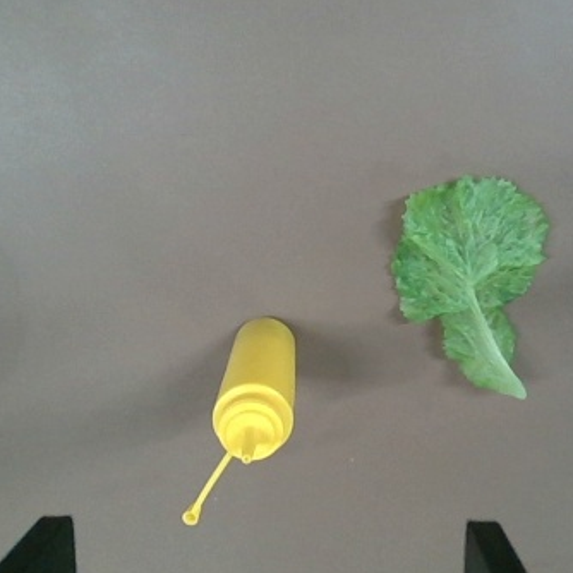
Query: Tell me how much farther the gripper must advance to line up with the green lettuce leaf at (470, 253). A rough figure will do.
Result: Roughly 33 cm
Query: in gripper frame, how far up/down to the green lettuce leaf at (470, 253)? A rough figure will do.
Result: Up 5 cm
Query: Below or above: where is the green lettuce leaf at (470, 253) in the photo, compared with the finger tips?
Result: Above
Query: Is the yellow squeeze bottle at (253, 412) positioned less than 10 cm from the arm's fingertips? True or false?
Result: False
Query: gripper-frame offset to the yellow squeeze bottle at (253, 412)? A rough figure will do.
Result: Left 3 cm, then down 3 cm, then forward 21 cm
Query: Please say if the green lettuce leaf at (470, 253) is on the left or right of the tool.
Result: Right
